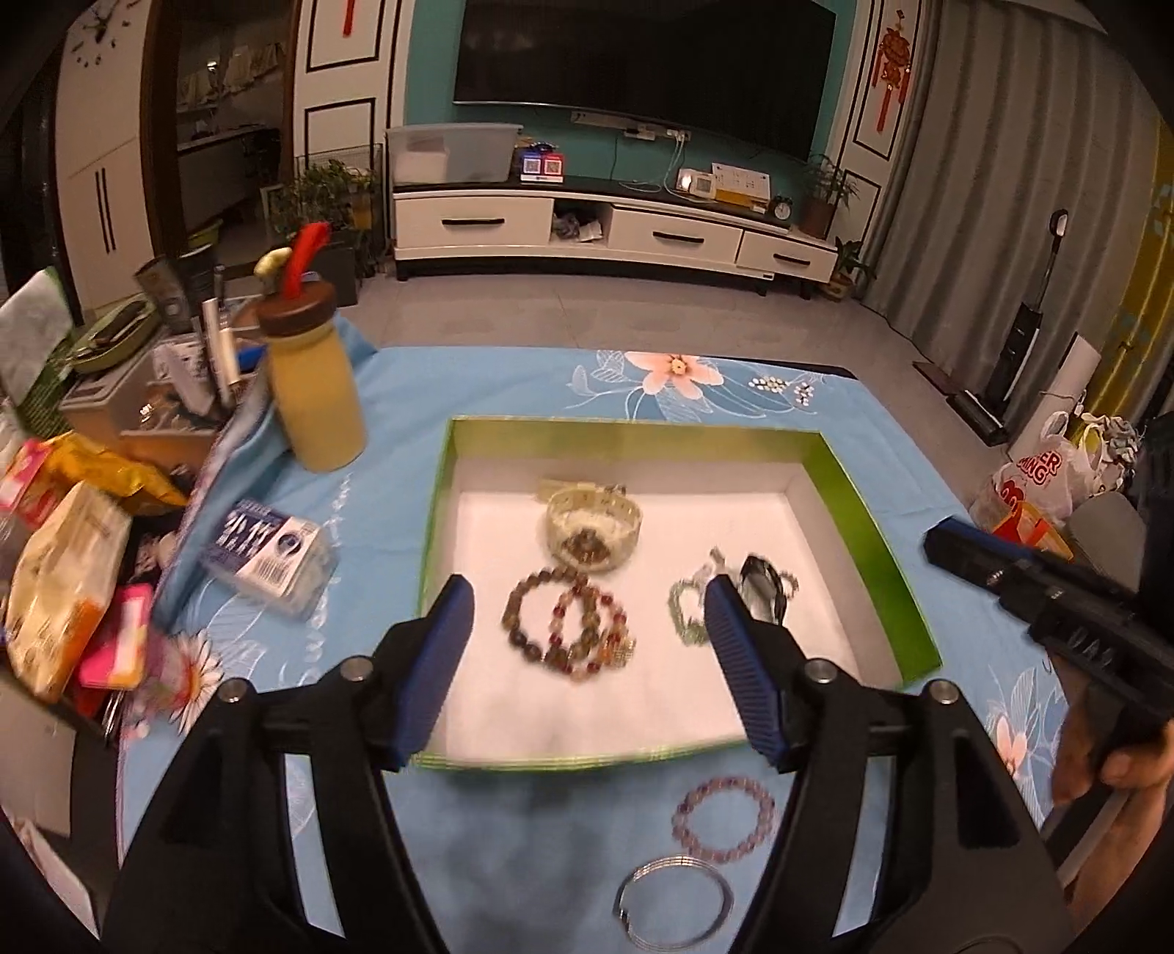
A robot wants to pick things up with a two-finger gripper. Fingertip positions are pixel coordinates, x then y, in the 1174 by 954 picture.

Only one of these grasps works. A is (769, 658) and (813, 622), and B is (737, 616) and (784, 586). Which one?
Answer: B

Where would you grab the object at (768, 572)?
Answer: [[723, 561], [793, 627]]

